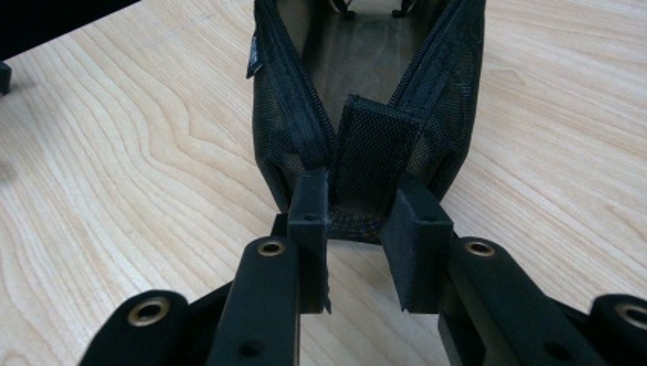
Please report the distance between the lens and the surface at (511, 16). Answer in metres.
The surface at (511, 16) sits about 0.242 m away.
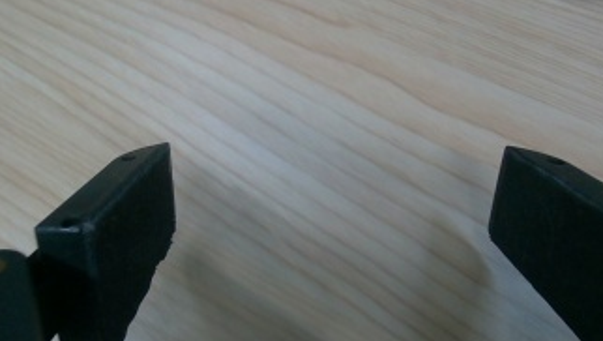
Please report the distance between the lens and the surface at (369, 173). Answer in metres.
The surface at (369, 173) sits about 0.119 m away.
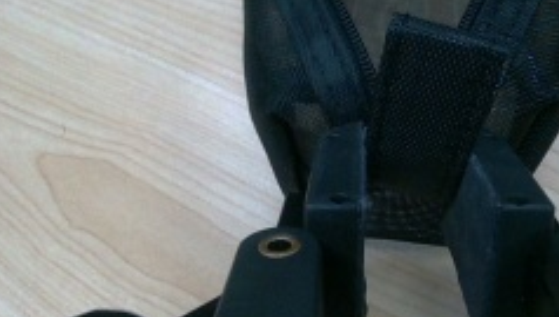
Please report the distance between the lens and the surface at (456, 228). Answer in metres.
The surface at (456, 228) sits about 0.088 m away.
